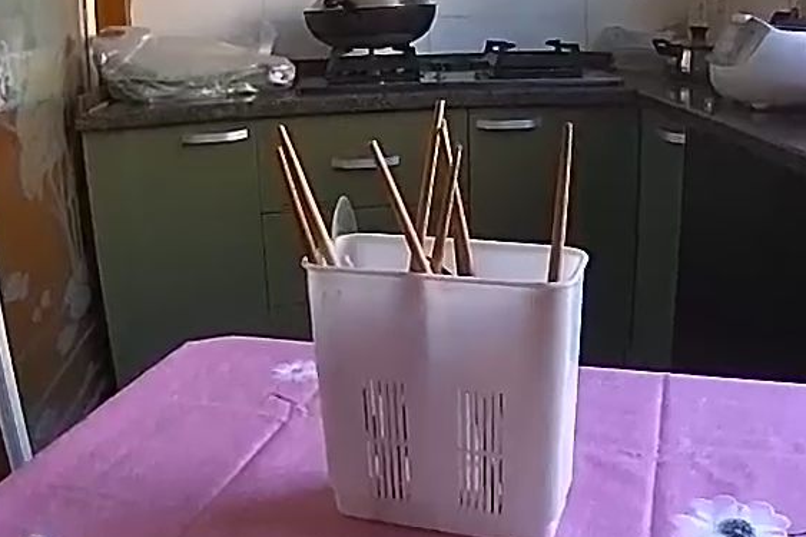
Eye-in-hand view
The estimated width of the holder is fourteen centimetres.
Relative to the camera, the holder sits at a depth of forty-five centimetres.
